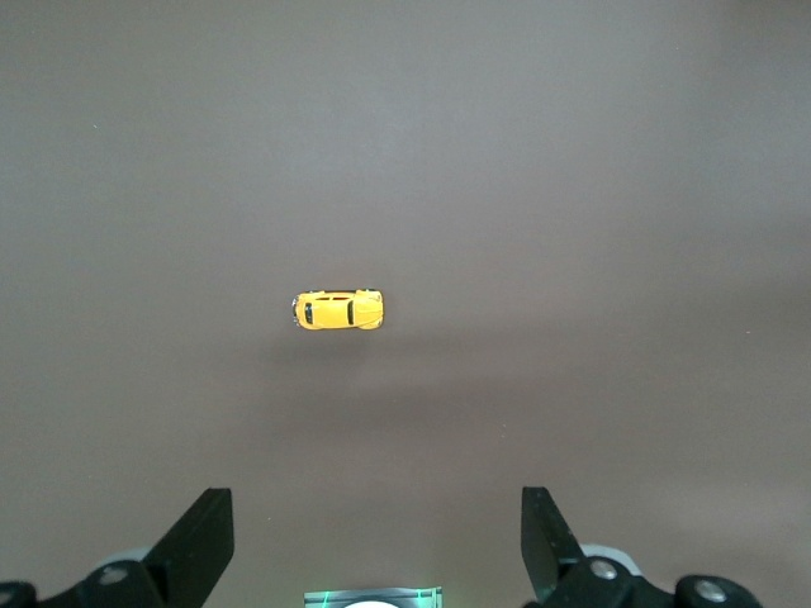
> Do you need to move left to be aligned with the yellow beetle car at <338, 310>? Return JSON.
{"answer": true}
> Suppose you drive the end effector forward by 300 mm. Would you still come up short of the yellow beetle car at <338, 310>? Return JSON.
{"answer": true}
